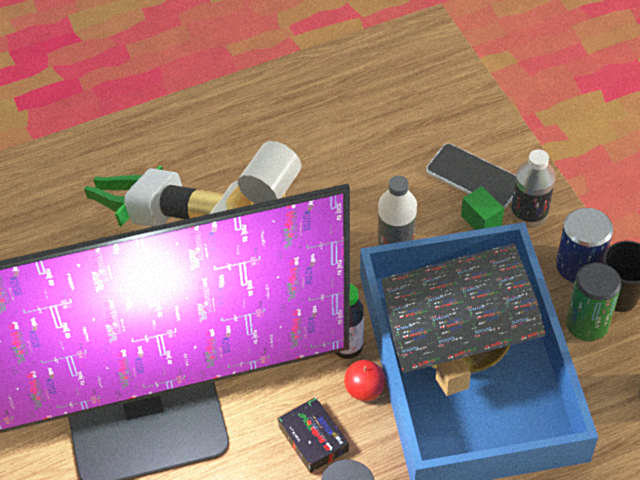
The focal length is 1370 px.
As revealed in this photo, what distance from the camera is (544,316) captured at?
204.5cm

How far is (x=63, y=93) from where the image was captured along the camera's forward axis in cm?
332.5

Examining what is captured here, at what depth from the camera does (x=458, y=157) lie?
228.4cm

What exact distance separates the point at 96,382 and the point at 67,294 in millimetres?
219

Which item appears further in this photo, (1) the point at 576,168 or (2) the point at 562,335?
(1) the point at 576,168

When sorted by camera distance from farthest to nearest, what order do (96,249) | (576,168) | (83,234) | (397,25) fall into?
(576,168)
(397,25)
(83,234)
(96,249)

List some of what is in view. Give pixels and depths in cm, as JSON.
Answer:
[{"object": "bottle", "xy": [533, 190], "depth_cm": 212.9}, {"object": "can", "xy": [593, 301], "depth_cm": 198.8}]

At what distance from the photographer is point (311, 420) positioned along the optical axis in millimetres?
1977

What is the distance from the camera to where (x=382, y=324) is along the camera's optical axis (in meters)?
2.01

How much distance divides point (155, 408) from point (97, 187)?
361mm

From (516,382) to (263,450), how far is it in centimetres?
38.9

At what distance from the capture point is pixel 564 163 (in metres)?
3.17

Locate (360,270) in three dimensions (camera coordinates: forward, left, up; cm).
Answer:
(213.7, -6.3, -4.8)

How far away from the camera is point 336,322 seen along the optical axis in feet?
6.30

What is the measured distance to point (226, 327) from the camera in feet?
6.09

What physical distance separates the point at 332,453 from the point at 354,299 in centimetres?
22.2

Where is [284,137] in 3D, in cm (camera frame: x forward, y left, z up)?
(232.7, 6.0, 17.4)

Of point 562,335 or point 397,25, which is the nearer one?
point 562,335
